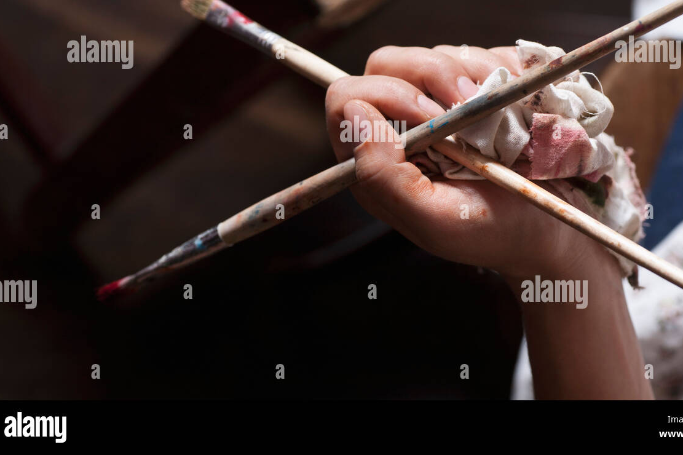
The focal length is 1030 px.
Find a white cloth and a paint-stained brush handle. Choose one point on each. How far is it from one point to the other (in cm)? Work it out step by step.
White cloth: pixel (559, 146), depth ≈ 42.1 cm
Paint-stained brush handle: pixel (420, 133), depth ≈ 42.7 cm
Gap in the image plane ≈ 5.6 cm
Depth gap = 42.7 - 42.1 = 0.6 cm
Distance = sqrt(gap in the image plane^2 + depth gap^2) = sqrt(5.6^2 + 0.6^2) = 5.6 cm
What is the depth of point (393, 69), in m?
0.453
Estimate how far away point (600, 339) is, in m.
0.489
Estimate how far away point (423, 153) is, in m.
0.442
